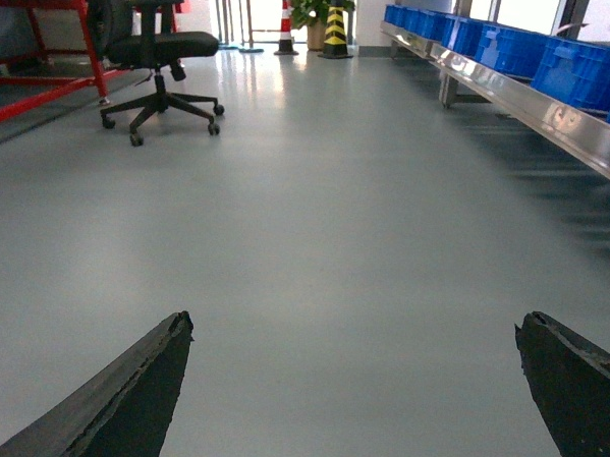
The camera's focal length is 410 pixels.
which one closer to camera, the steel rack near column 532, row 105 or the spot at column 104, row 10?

the steel rack near column 532, row 105

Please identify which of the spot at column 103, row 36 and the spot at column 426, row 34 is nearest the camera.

the spot at column 103, row 36

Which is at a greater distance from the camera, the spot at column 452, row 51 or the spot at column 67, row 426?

the spot at column 452, row 51

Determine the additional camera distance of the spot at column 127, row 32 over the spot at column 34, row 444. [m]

approximately 1.85 m

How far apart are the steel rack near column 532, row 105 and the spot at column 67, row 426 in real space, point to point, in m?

approximately 1.45 m

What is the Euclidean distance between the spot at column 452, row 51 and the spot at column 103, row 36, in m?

approximately 1.63 m

